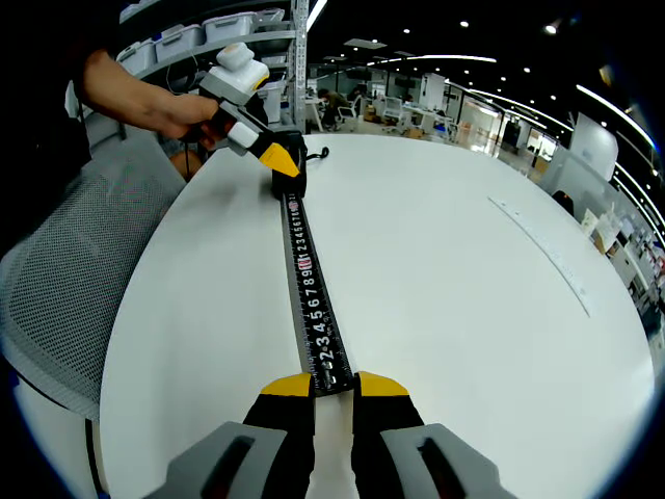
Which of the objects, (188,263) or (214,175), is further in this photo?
(214,175)

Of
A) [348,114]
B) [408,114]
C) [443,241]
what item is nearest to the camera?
[443,241]

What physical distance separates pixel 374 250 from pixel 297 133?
18.2 cm

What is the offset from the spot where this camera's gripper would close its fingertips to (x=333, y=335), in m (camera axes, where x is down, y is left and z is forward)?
(-0.019, 0.005, 0.005)

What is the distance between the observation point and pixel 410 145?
562mm

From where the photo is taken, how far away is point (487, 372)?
0.403ft

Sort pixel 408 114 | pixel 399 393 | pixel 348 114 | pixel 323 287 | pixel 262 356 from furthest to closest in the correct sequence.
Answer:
pixel 408 114 → pixel 348 114 → pixel 323 287 → pixel 262 356 → pixel 399 393

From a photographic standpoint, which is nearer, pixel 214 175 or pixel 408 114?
pixel 214 175

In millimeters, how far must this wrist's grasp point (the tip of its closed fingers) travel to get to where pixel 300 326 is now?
40

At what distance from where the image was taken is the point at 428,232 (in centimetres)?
23.9

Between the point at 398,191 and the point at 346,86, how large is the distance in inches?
218.02

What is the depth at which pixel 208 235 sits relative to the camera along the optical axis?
216 millimetres

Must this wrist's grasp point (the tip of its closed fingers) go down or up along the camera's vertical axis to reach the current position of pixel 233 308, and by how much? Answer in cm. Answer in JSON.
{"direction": "up", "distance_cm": 2.9}

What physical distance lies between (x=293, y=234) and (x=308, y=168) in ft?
0.657

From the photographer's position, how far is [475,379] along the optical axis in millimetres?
120

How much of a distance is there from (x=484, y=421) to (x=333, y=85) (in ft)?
19.121

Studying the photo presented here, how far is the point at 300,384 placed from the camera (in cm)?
8.8

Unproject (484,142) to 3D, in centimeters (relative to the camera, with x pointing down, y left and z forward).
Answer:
(-279.6, -341.5, 358.7)

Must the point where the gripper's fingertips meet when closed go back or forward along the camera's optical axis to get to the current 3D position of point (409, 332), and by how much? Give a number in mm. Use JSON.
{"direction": "forward", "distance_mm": 25}

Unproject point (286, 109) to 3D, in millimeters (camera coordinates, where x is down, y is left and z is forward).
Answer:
(-1037, 326, 1174)

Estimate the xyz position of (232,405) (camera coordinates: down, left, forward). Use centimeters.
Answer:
(8.6, 6.3, 10.4)

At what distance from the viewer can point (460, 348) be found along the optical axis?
0.456 feet

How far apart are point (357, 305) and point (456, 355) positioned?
8.6 centimetres

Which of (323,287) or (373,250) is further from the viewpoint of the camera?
(373,250)

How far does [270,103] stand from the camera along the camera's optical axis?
886 mm

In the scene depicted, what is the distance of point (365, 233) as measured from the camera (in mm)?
228

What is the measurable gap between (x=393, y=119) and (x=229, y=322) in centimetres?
472.1
